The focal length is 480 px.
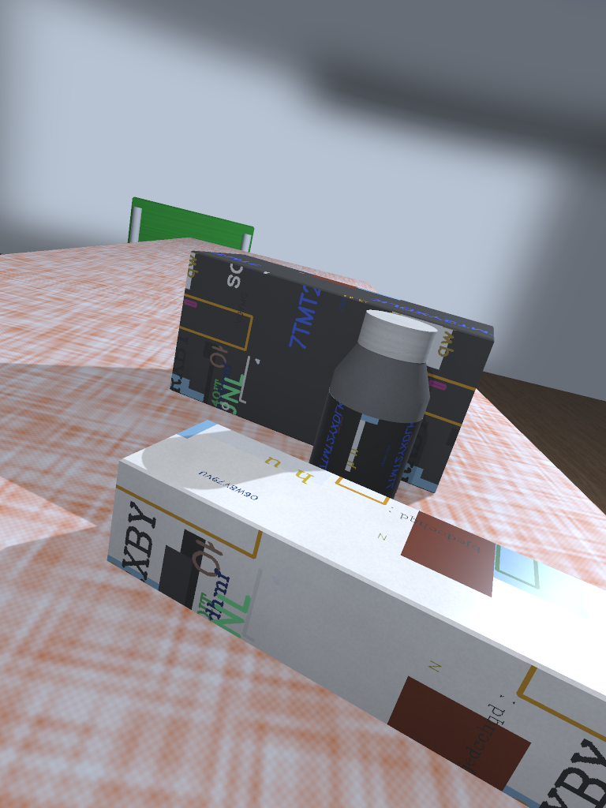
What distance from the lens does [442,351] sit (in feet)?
0.78

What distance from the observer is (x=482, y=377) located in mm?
4431

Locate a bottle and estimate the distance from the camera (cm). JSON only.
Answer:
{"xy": [376, 403], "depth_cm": 18.7}

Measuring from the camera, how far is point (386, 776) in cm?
11.5

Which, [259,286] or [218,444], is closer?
[218,444]

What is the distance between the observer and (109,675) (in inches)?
4.79

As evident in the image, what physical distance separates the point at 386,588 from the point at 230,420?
0.592 ft

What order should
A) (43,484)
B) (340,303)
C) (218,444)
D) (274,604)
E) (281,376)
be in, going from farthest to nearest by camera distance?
(281,376) → (340,303) → (43,484) → (218,444) → (274,604)

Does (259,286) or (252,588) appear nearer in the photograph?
(252,588)

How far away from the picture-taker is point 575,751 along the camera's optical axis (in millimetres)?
107

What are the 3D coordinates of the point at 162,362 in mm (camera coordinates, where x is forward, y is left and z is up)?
(349, 103, 30)

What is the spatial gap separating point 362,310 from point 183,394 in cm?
12.6

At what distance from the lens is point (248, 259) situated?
0.30 metres

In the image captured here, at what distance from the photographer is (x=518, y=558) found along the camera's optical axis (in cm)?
14.5

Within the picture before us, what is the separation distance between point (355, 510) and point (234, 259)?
188 millimetres

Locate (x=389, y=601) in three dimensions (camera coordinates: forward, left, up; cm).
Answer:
(11.7, -2.1, -4.9)

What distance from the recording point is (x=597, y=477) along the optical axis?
2.67 metres

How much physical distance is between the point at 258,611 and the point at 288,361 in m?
0.16
